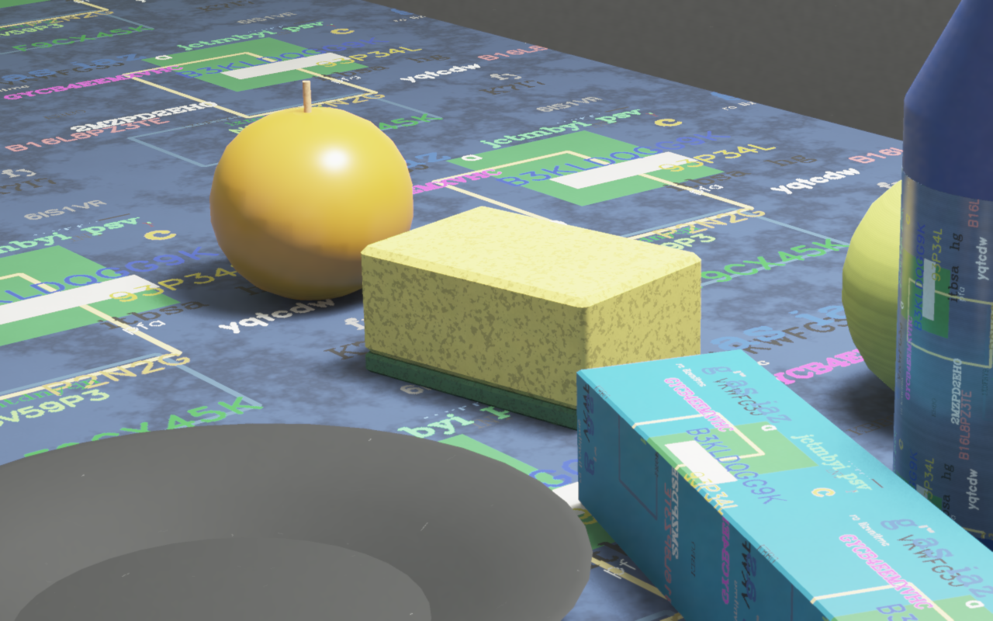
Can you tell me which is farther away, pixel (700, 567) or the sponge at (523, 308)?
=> the sponge at (523, 308)
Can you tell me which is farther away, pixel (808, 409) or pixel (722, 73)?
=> pixel (722, 73)
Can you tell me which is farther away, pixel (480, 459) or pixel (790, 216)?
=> pixel (790, 216)
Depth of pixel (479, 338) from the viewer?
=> around 72.4 centimeters
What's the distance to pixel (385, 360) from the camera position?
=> around 75.3 centimeters
